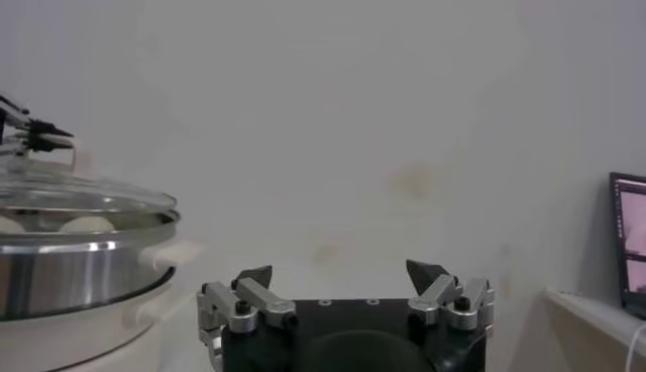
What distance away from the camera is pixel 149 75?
69.8cm

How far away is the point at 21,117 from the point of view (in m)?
0.35

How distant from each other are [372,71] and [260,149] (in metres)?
0.27

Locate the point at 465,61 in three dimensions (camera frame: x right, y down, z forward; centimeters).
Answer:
(27.4, -25.5, 64.5)

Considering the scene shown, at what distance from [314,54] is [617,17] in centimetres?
57.4

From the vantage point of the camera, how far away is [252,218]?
0.69m

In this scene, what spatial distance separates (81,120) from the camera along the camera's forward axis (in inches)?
28.17

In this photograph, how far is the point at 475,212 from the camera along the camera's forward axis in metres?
0.66

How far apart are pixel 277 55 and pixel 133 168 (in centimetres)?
39.0

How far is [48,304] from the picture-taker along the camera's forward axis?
290mm

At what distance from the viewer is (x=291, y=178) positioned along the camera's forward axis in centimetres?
68.3

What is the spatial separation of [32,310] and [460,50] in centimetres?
73.5

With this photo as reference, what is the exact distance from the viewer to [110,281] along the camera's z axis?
327 mm

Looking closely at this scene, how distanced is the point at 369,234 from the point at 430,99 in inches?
11.50

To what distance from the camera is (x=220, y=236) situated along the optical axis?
0.70 m

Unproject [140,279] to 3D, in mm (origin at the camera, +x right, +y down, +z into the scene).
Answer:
(-200, 94, 357)

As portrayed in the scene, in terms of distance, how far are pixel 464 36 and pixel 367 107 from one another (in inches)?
9.07

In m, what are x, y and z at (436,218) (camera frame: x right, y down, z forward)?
(0.222, 0.053, 0.664)
